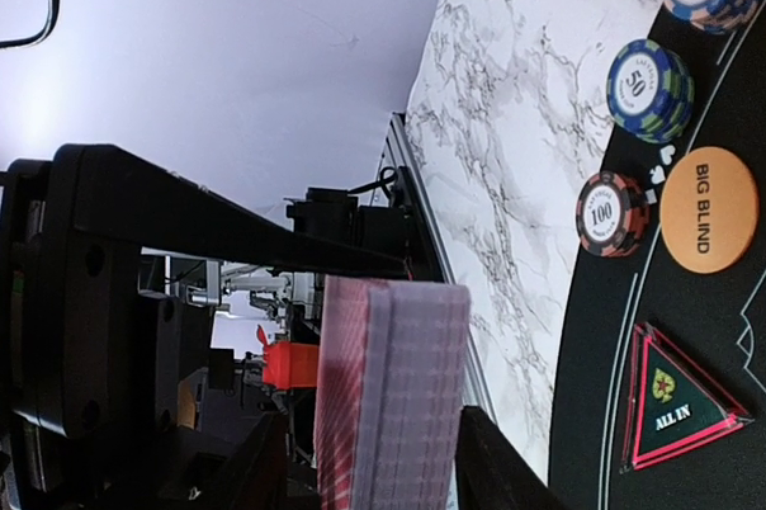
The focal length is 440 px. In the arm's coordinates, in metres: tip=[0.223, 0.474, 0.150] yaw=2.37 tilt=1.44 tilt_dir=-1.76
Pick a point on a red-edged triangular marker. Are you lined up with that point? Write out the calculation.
Red-edged triangular marker: pixel (680, 409)
Spot straight below the gripper: (372, 430)
Error right in the image ≈ -0.014 m (measured parallel to the ground, though from here the point appears right of the landing spot)
Error up in the image ≈ -0.007 m (measured parallel to the ground, though from here the point appears above the landing spot)
Image right, in the arm's axes = (cos(yaw), sin(yaw)) = (cos(2.37), sin(2.37)) = (-0.717, 0.697)
Image up, in the arm's axes = (-sin(yaw), cos(yaw)) = (-0.697, -0.717)
Move = error right × image right + error up × image up = -0.014 × (-0.717, 0.697) + (-0.007) × (-0.697, -0.717) = (0.015, -0.005) m
Goal = tip + move = (0.223, 0.474) + (0.015, -0.005) = (0.238, 0.469) m
Distance to move = √(0.015² + (-0.005)²) = 0.016 m
Lined up (within 0.02 m)? 0.016 < 0.02, so yes
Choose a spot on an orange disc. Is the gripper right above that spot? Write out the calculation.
Orange disc: pixel (709, 204)
Spot straight below the gripper: (372, 430)
Error right in the image ≈ 0.024 m
Error up in the image ≈ 0.064 m
Image right, in the arm's axes = (cos(yaw), sin(yaw)) = (cos(2.37), sin(2.37)) = (-0.717, 0.697)
Image up, in the arm's axes = (-sin(yaw), cos(yaw)) = (-0.697, -0.717)
Move = error right × image right + error up × image up = 0.024 × (-0.717, 0.697) + 0.064 × (-0.697, -0.717) = (-0.062, -0.029) m
Goal = tip + move = (0.223, 0.474) + (-0.062, -0.029) = (0.161, 0.445) m
Distance to move = √((-0.062)² + (-0.029)²) = 0.068 m
Lined up (within 0.02 m)? 0.068 ≥ 0.02, so no
